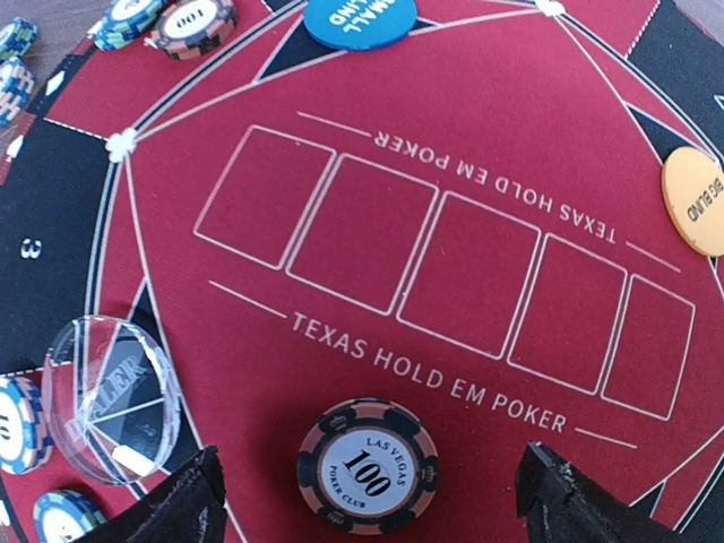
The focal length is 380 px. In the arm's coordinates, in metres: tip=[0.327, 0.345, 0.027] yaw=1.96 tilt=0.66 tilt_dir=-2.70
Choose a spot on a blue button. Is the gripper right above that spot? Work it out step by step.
Blue button: at (353, 25)
Spot straight below the gripper: (374, 470)
Offset right in the picture ≈ -0.006 m
Offset up in the picture ≈ 0.162 m
Picture right, in the arm's axes = (cos(yaw), sin(yaw)) = (cos(1.96), sin(1.96)) = (-0.379, 0.925)
Picture up, in the arm's axes = (-sin(yaw), cos(yaw)) = (-0.925, -0.379)
Move = offset right × picture right + offset up × picture up = -0.006 × (-0.379, 0.925) + 0.162 × (-0.925, -0.379) = (-0.148, -0.067) m
Goal = tip + move = (0.327, 0.345) + (-0.148, -0.067) = (0.179, 0.278) m
Length of the move = √((-0.148)² + (-0.067)²) = 0.162 m
Lined up (within 0.02 m)? 0.162 ≥ 0.02, so no
